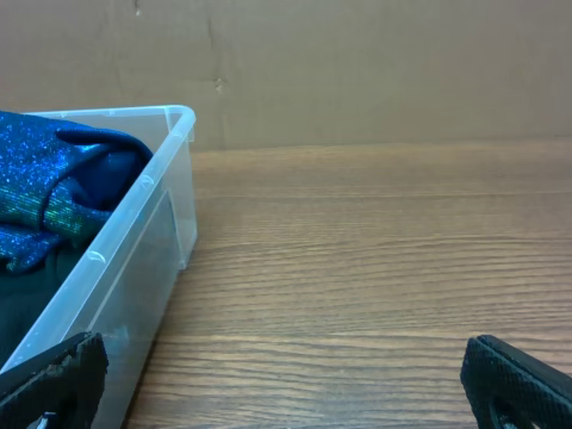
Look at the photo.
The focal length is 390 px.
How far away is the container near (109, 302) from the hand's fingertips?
Close to 14.8 centimeters.
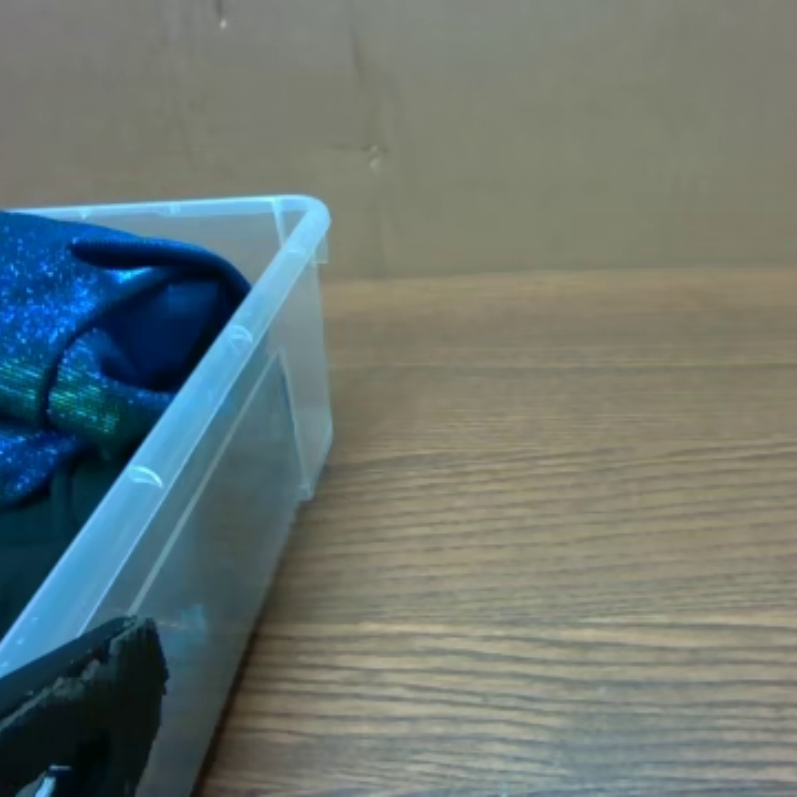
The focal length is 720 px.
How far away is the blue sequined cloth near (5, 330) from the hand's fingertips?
Close to 22.0 centimeters.
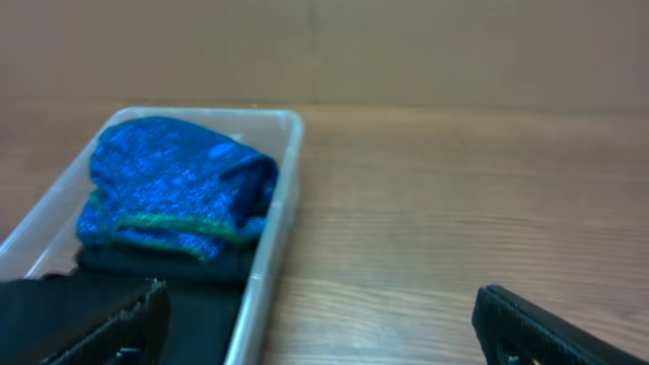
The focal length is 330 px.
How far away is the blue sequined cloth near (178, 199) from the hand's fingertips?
Close to 28.1 centimeters.
